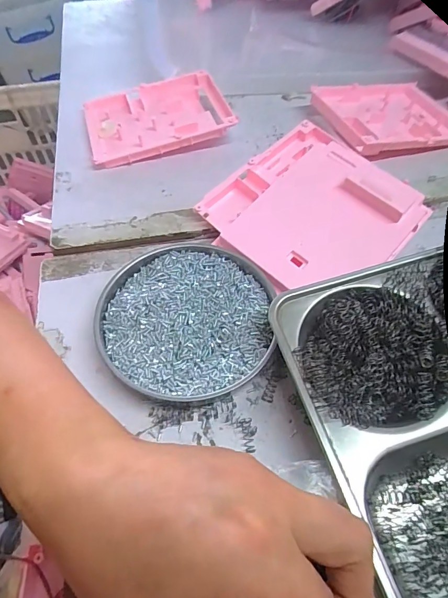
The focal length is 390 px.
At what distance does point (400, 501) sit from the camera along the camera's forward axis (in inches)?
9.25

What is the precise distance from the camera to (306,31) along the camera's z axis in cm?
64.1

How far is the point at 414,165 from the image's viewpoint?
428 millimetres

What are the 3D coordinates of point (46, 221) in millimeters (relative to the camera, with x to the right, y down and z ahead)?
(-394, -173, 868)

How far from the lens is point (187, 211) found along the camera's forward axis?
37.4 centimetres

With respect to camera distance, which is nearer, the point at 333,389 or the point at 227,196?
the point at 333,389

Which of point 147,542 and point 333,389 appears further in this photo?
point 333,389

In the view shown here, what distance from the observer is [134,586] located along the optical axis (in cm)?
13.5

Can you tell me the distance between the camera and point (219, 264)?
1.074 ft

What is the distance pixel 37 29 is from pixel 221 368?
4.506 ft

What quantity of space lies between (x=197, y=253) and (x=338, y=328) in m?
0.132

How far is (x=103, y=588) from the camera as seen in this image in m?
0.138

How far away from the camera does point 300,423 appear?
271 millimetres

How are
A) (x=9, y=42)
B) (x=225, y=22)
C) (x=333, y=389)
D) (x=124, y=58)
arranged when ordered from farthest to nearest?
(x=9, y=42), (x=225, y=22), (x=124, y=58), (x=333, y=389)

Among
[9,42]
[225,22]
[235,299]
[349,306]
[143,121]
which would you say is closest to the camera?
[349,306]

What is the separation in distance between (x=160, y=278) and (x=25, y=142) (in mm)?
1017

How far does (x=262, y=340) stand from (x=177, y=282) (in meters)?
0.083

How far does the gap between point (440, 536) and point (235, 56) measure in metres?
0.747

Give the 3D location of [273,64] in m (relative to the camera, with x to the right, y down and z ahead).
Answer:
(0.086, -0.404, 0.674)

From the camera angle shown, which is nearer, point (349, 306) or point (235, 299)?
point (349, 306)

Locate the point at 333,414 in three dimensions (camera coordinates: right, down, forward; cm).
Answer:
(6.6, 6.9, 23.4)

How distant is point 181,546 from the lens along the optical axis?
134mm

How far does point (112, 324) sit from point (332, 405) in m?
0.167
